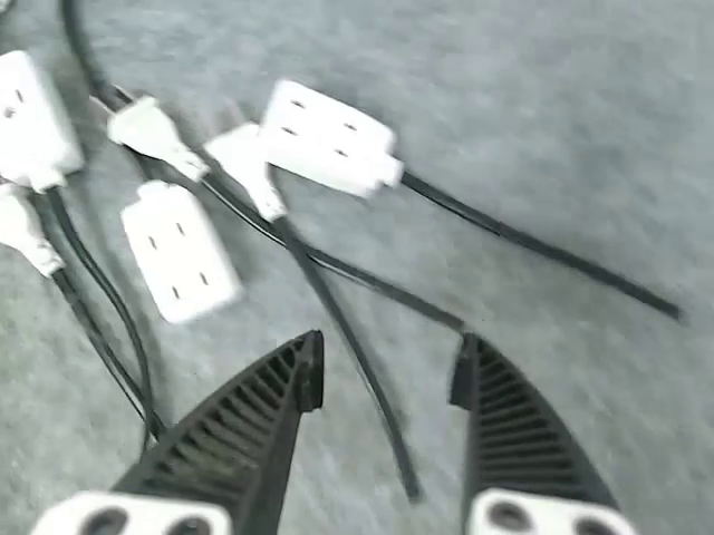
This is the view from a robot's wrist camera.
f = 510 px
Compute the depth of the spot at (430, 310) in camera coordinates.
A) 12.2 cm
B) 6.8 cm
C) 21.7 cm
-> C)
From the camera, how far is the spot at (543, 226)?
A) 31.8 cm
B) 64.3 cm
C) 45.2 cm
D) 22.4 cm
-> D)
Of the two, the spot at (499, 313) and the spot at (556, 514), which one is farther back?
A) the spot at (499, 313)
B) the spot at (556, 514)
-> A)
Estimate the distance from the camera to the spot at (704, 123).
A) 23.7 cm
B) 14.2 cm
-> A)
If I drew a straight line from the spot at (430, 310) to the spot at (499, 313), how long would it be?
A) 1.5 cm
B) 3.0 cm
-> B)
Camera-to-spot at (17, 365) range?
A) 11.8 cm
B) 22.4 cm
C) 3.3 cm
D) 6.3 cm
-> B)
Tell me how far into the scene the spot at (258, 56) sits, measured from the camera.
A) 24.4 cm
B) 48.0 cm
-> A)
